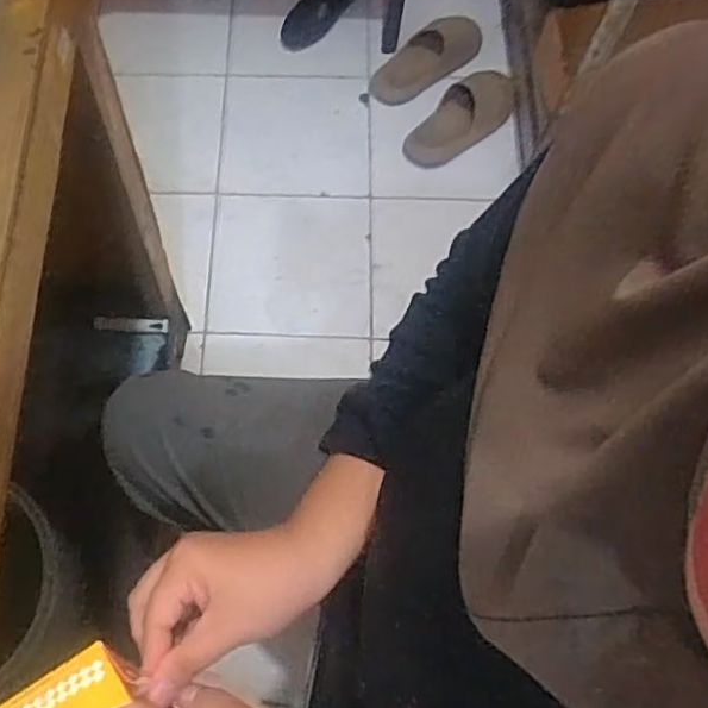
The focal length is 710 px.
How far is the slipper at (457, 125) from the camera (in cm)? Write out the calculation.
Edges: (403, 155), (512, 82)
True size parallel to the image plane ≈ 26.9 cm
Size in pixels = √((512 - 403)² + (155 - 82)²) = 131 px
Depth = focal length · true size / size in pixels = 710 · 26.9 / 131 = 145.8 cm
